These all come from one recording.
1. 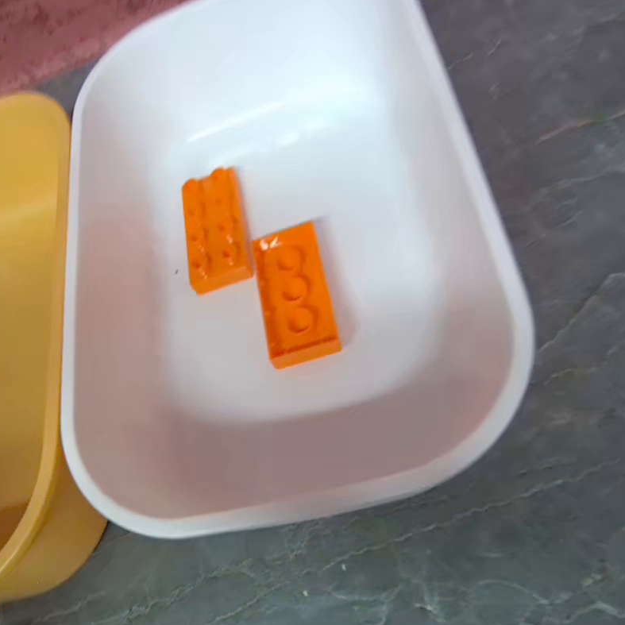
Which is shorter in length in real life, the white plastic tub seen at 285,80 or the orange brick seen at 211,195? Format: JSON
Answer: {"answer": "orange brick"}
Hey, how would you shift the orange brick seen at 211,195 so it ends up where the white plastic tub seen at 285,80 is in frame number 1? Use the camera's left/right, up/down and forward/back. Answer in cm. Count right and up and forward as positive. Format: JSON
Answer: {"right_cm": 4.0, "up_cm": 6.3, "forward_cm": 0.9}
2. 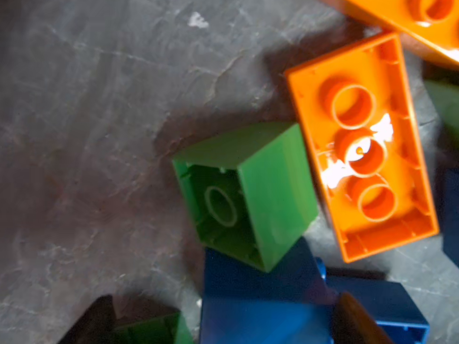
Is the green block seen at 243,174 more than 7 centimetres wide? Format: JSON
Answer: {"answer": false}
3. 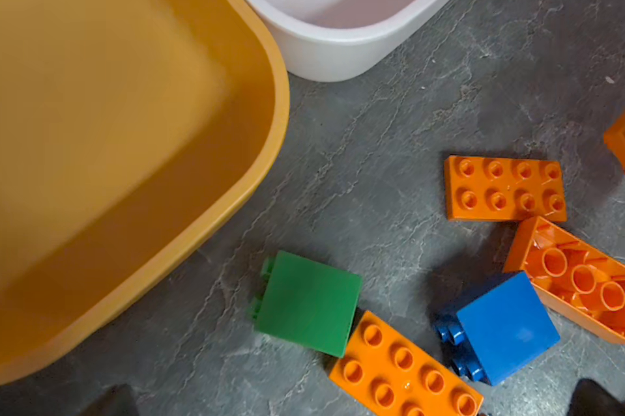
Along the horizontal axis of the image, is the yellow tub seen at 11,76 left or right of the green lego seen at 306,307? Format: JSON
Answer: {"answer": "left"}
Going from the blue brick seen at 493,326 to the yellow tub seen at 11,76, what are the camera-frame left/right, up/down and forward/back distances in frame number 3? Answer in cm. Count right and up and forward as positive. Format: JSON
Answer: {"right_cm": -23.3, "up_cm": 10.7, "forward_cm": 2.9}
